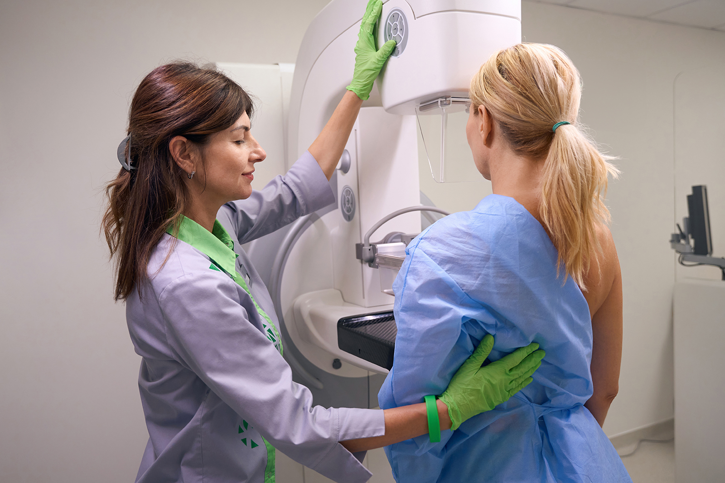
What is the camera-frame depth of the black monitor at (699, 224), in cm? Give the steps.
Edges: (695, 185), (702, 255)
True span across the line of sight ≈ 36.8 cm
Span in the image = √((702 - 695)² + (255 - 185)²) = 70 px
Focal length ≈ 490 px
Distance = focal length · true span / span in the image = 490 · 36.8 / 70 = 257.6 cm
